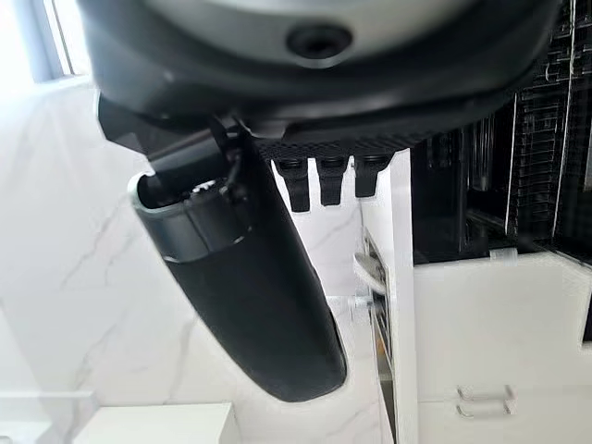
Need the camera-distance difference: the spot at pixel (46, 164) minus the spot at pixel (203, 204).
(a) 143.4 centimetres
(b) 97.2 centimetres
Answer:
(b)
Relative to the camera, is the spot at pixel (249, 170) nearer than the spot at pixel (448, 307)?
(a) Yes
(b) No
Answer:
(a)
Depth-wise, which is further back, the spot at pixel (74, 103) or the spot at pixel (139, 209)?
(a) the spot at pixel (74, 103)
(b) the spot at pixel (139, 209)
Answer:
(a)
Does the spot at pixel (188, 238) sit beyond the 20 centimetres mark from the camera?
(a) Yes
(b) No
Answer:
(b)
Q: distance between the spot at pixel (448, 307) and the spot at pixel (139, 209)?
(a) 40.7 centimetres
(b) 70.4 centimetres
Answer:
(b)
